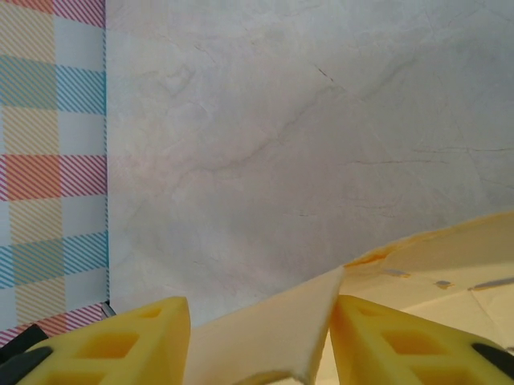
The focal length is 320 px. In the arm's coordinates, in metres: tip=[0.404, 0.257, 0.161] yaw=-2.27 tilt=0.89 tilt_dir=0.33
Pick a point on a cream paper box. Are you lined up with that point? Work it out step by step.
Cream paper box: at (448, 277)
Where the gripper would land if it went straight down: (429, 242)
Gap right in the picture ≈ 0.013 m
Gap up in the picture ≈ -0.017 m
Picture right, in the arm's axes = (cos(yaw), sin(yaw)) = (cos(-2.27), sin(-2.27)) = (-0.644, -0.765)
Picture up, in the arm's axes = (-sin(yaw), cos(yaw)) = (0.765, -0.644)
Move = gap right × picture right + gap up × picture up = 0.013 × (-0.644, -0.765) + (-0.017) × (0.765, -0.644) = (-0.021, 0.001) m
Target = tip + move = (0.404, 0.257) + (-0.021, 0.001) = (0.383, 0.258) m
Distance to move = √((-0.021)² + 0.001²) = 0.021 m
Lined up (within 0.02 m)? 0.021 ≥ 0.02, so no
